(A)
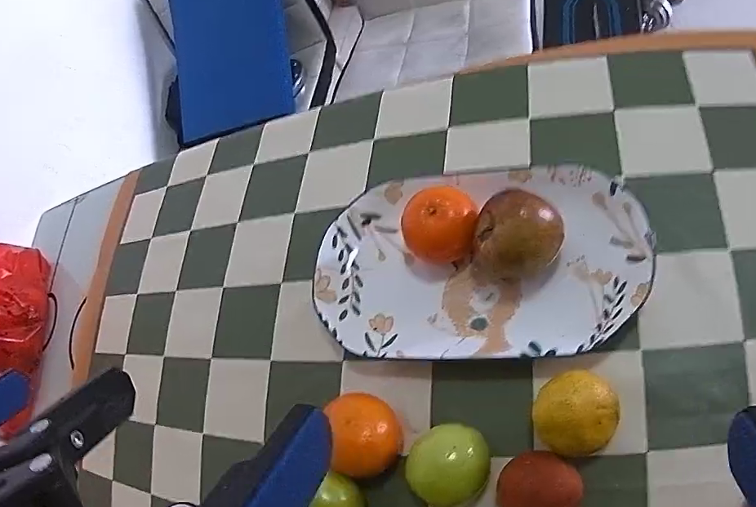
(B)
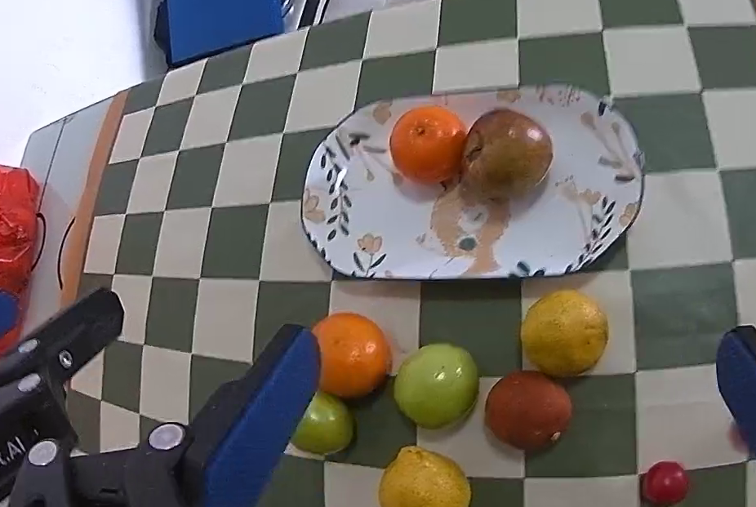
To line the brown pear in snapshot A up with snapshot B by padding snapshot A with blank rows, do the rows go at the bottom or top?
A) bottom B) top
A
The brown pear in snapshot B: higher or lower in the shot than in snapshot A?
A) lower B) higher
B
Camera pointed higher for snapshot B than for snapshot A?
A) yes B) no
B
